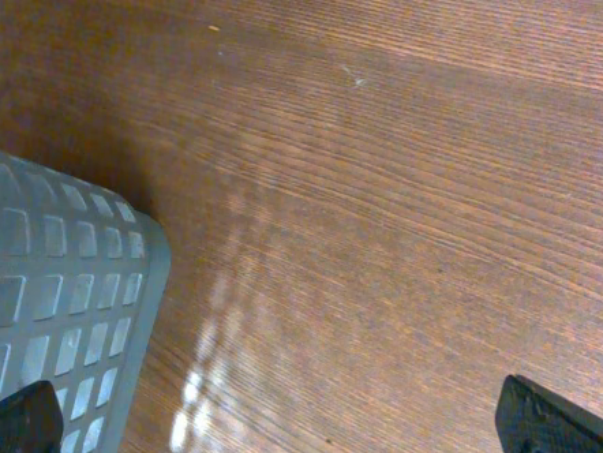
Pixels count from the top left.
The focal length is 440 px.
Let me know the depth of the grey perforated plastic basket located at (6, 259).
0.197 m
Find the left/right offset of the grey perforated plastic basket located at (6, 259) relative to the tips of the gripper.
left by 0.123 m
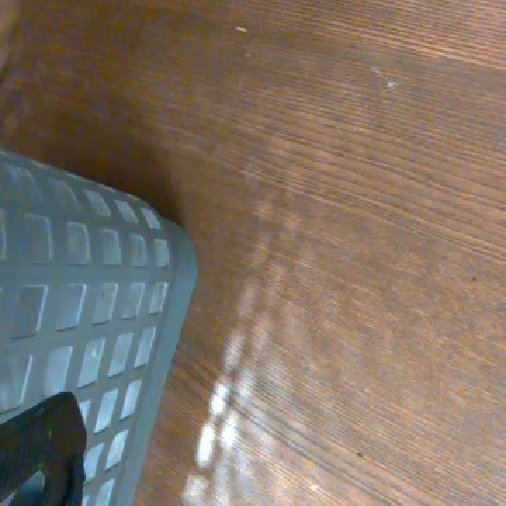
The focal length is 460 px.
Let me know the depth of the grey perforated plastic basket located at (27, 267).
0.197 m
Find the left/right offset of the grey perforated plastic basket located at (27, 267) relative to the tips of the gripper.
left by 0.123 m
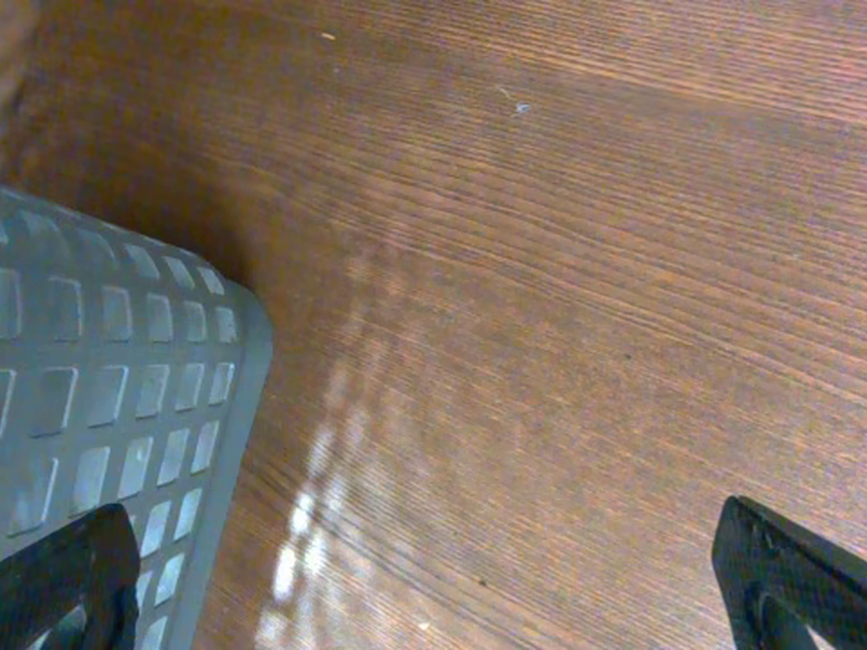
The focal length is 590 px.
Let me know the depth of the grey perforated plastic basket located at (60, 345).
0.200 m
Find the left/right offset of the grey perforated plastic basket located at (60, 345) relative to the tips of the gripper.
left by 0.126 m
